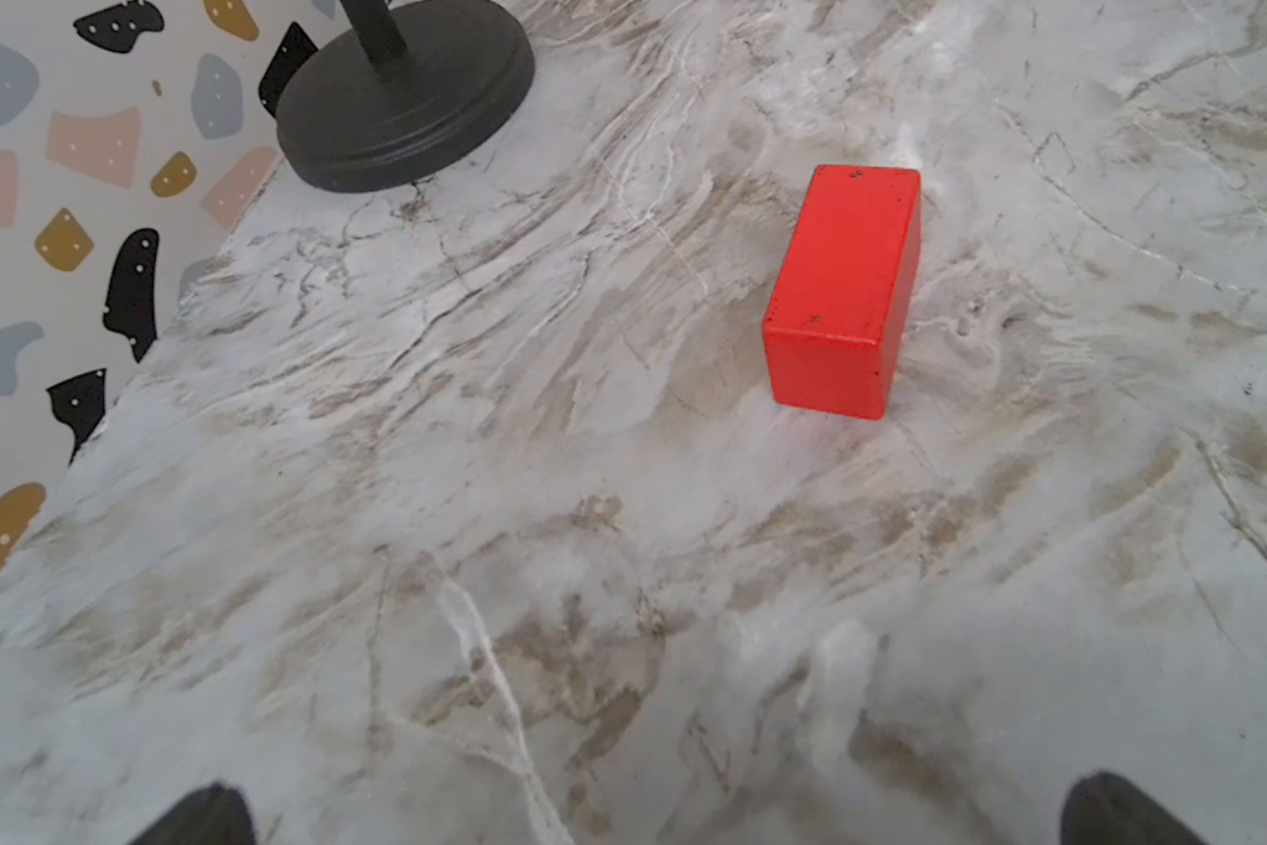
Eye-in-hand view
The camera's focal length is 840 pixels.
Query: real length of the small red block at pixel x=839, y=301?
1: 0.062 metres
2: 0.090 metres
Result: 1
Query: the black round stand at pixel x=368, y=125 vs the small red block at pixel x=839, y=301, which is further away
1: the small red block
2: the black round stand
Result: 2
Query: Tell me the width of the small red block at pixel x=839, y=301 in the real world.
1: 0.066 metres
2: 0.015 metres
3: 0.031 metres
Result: 3
